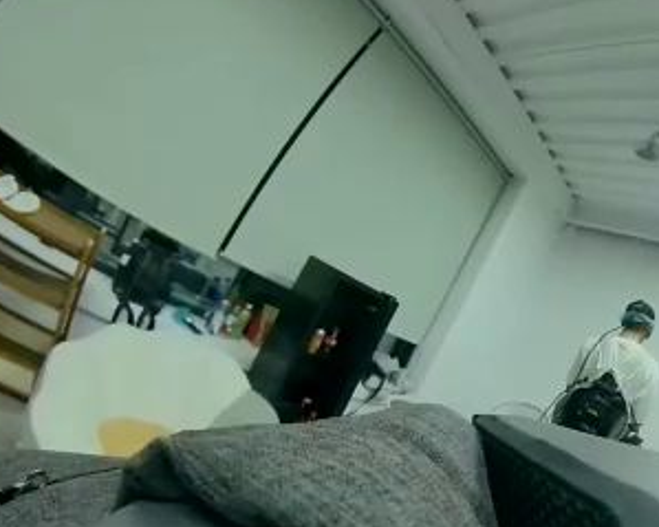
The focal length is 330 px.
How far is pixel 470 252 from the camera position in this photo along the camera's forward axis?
8.903 ft

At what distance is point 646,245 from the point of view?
7.262ft

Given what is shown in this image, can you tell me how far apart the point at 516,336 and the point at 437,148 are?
205.9 centimetres

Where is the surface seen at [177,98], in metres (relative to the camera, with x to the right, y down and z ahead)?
(-0.809, -0.800, 1.657)

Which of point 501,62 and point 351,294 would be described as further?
point 501,62

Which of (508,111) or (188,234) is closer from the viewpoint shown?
(188,234)

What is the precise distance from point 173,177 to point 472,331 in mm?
2443

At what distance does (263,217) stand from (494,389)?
2.666 meters

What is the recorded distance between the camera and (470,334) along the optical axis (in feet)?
8.769

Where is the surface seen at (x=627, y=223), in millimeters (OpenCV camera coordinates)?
(2817, -395, 2332)

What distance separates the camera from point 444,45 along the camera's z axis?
6.046ft

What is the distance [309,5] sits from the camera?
173.8 cm

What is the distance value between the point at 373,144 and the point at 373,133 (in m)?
0.073

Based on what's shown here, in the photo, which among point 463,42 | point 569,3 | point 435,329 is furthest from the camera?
point 435,329

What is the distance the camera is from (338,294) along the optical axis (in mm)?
1798

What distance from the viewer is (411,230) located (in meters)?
2.418

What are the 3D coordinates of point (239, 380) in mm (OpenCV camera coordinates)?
(-407, 497, 1492)

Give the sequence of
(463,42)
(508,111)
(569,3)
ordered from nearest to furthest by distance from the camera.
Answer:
(569,3)
(463,42)
(508,111)

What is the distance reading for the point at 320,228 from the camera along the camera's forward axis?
7.043ft

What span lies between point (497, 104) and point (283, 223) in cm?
176.5

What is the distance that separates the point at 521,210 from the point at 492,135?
0.758 meters

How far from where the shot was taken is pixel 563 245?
2.925 meters

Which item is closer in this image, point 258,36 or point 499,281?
point 258,36
